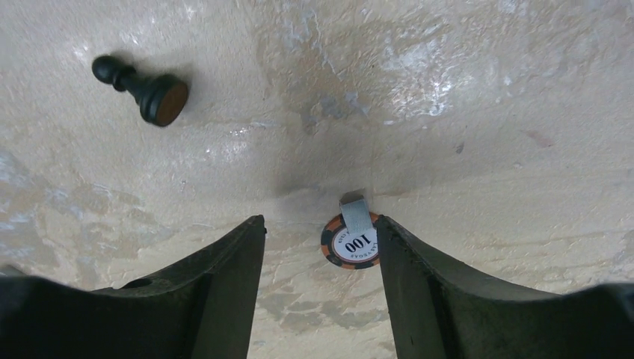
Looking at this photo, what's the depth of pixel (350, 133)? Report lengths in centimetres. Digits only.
14.4
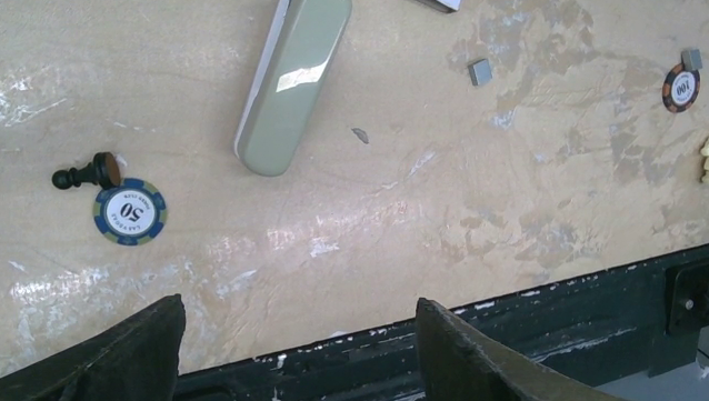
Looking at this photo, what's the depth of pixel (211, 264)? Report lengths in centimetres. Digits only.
29.4
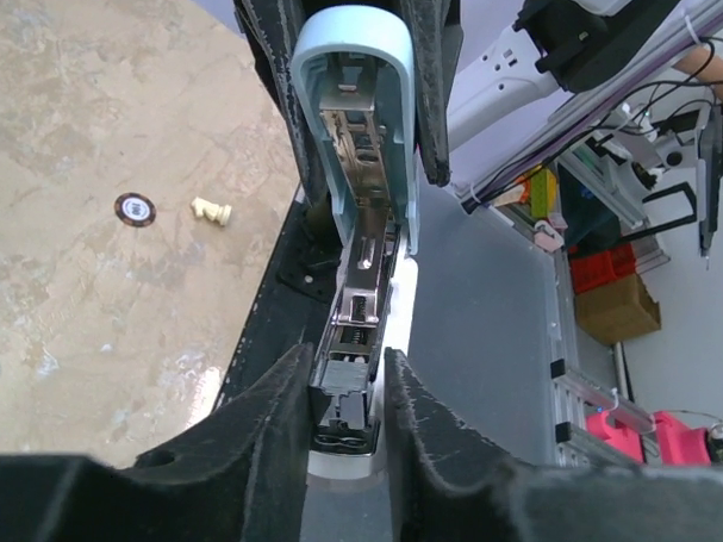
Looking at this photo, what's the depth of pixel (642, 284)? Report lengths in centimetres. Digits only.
266.6
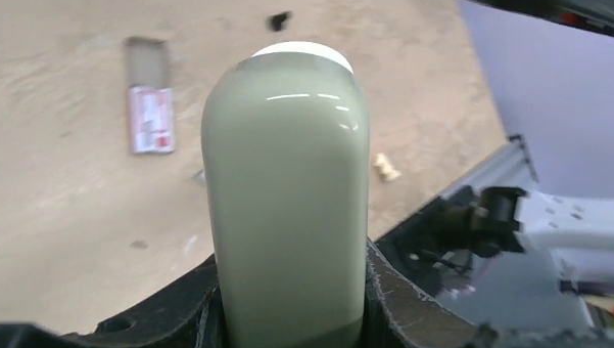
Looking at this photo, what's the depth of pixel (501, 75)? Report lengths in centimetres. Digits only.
80.8
